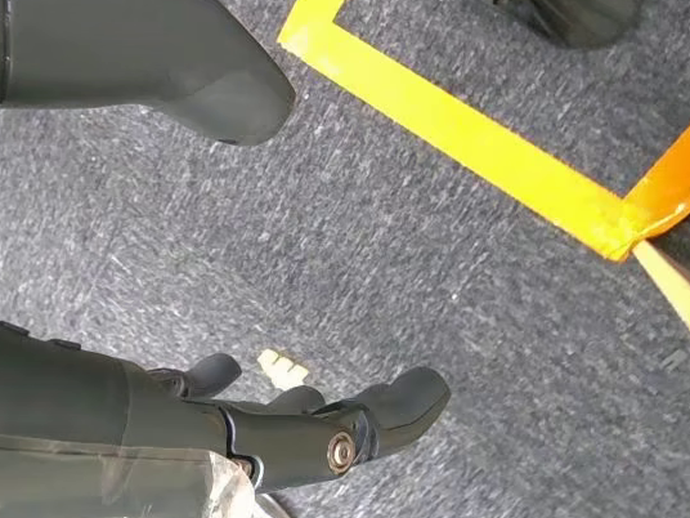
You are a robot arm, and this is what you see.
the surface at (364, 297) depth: 58cm
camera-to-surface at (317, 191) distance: 58cm
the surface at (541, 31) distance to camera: 48cm
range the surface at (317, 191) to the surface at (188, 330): 24cm
